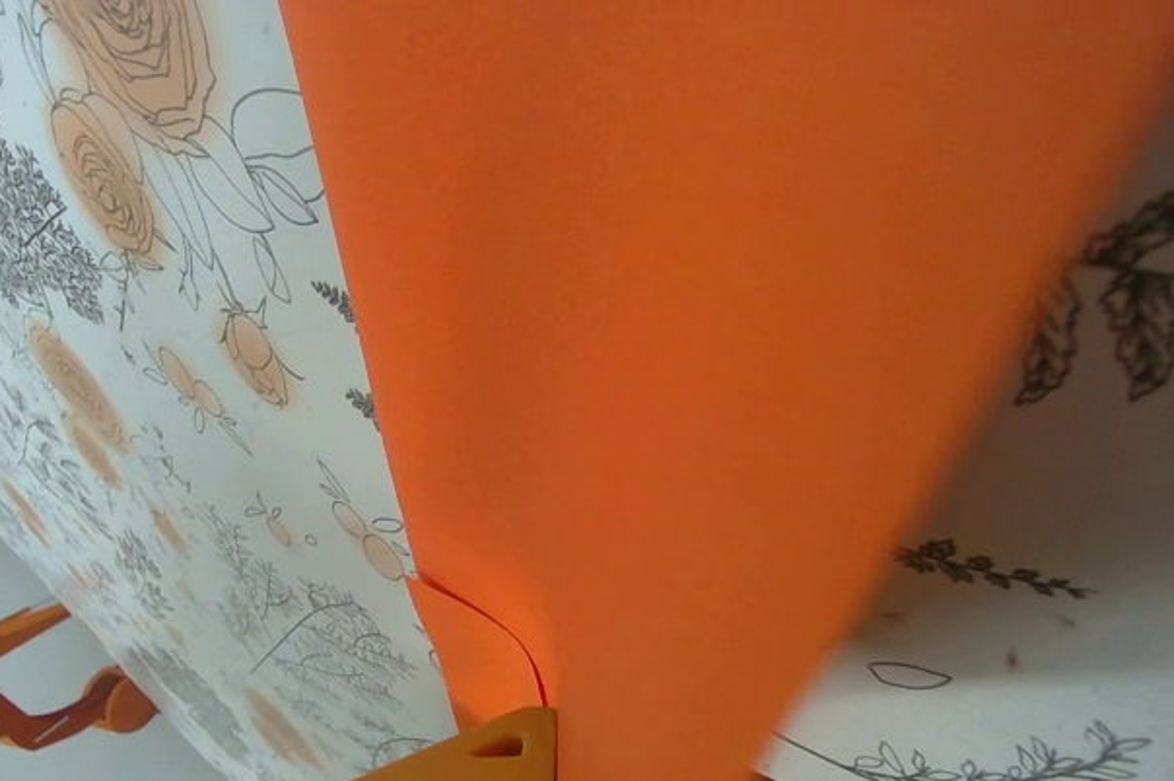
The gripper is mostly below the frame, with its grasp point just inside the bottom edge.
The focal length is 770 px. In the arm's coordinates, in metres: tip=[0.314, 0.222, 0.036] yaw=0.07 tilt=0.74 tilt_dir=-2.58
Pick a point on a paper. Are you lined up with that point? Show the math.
Paper: pixel (708, 352)
Spot straight below the gripper: (657, 625)
Error right in the picture: about 0.001 m
Error up in the picture: about 0.049 m
Picture right, in the arm's axes = (cos(yaw), sin(yaw)) = (cos(0.07), sin(0.07)) = (0.998, 0.070)
Picture up, in the arm's axes = (-sin(yaw), cos(yaw)) = (-0.070, 0.998)
Move = error right * picture right + error up * picture up = 0.001 * (0.998, 0.070) + 0.049 * (-0.070, 0.998) = (-0.002, 0.049) m
Target = tip + move = (0.314, 0.222) + (-0.002, 0.049) = (0.312, 0.271) m
Distance to move = sqrt((-0.002)^2 + 0.049^2) = 0.049 m
Lined up (within 0.02 m)? 0.049 >= 0.02, so no
